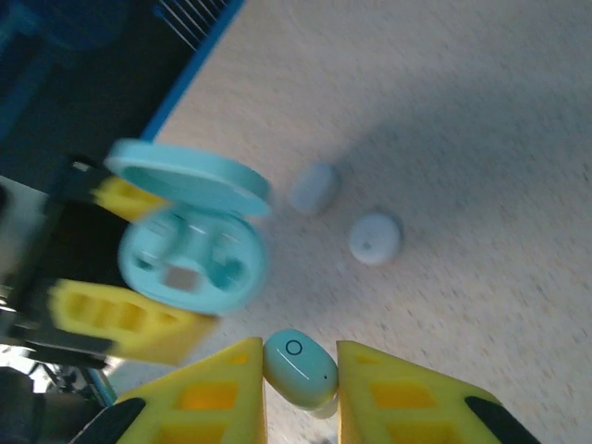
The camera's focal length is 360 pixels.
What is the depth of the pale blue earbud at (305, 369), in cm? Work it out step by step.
Physical size ≈ 1.5 cm
Endpoints: (283, 397), (323, 347)
Size in pixels = sqrt((323 - 283)^2 + (397 - 347)^2) = 64 px
Distance from the camera = focal length * physical size / size in pixels = 360 * 1.5 / 64 = 8.4 cm
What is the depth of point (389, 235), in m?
0.327
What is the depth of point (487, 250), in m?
0.298
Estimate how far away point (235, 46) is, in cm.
62.4
